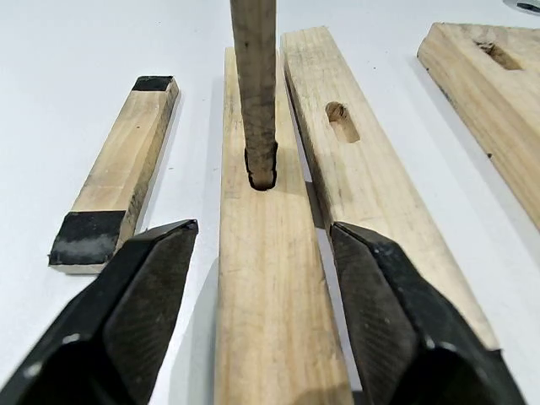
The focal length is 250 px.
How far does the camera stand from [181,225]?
85mm

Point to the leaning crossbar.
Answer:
[254, 85]

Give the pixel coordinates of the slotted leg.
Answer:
[266,338]

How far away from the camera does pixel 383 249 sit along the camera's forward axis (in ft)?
0.231

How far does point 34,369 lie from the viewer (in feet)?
0.317
